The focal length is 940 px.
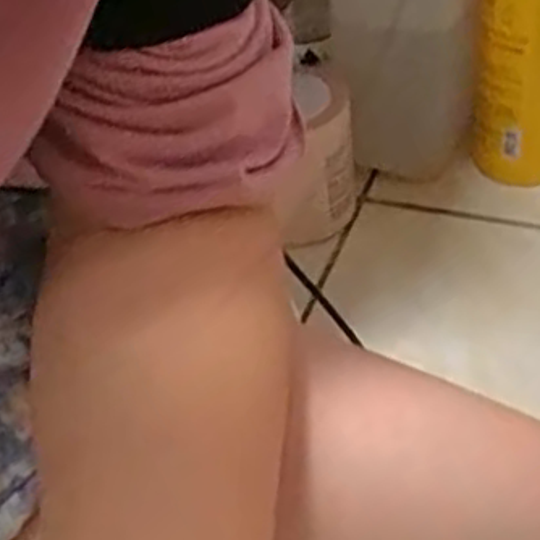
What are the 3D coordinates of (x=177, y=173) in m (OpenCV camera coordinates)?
(-0.025, -0.027, 0.264)

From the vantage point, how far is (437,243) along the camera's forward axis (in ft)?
2.83

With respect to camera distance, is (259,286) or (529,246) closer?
(259,286)

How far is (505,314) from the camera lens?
2.636ft

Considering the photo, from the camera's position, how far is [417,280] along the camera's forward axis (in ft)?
2.85

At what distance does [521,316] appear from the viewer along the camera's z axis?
31.23 inches

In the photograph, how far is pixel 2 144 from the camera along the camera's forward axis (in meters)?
0.24

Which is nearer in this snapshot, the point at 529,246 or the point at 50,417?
the point at 50,417

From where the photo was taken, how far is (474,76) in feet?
2.73

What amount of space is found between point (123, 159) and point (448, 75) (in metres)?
0.64

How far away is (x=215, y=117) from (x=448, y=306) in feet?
2.00

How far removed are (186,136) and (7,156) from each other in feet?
0.16

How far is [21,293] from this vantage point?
332 millimetres

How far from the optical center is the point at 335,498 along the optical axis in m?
0.28

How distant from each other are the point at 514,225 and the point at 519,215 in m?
0.02

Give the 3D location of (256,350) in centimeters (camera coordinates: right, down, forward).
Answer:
(-0.4, 2.2, 26.6)

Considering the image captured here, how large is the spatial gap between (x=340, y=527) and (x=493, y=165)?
643mm

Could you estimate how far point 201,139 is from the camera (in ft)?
0.87

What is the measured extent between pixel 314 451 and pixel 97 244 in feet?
0.29

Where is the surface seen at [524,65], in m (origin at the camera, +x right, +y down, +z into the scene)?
(0.219, -0.176, 0.797)
